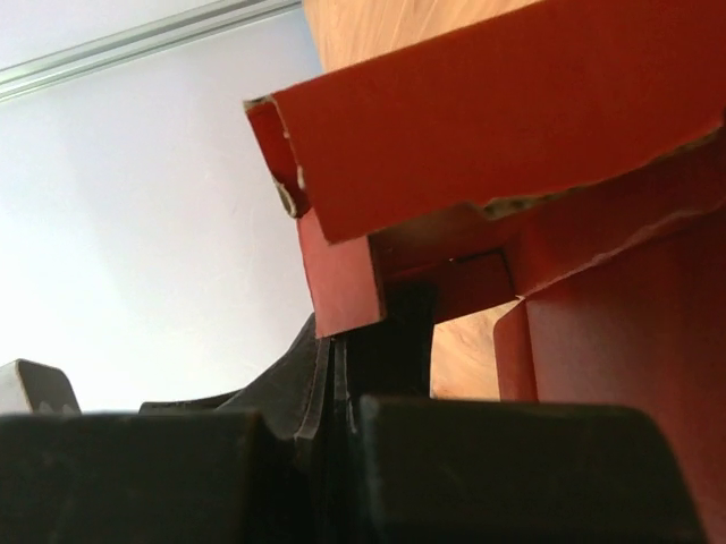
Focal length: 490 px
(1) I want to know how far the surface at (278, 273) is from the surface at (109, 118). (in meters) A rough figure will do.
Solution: About 0.35 m.
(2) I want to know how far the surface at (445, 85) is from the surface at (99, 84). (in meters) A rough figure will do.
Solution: About 0.80 m.
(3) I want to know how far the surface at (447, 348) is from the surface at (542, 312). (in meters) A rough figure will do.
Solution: About 0.23 m.
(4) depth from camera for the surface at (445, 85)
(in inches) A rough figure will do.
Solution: About 3 in.
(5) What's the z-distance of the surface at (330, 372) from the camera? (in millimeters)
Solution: About 97 mm.
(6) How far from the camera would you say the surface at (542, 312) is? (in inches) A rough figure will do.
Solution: About 8 in.
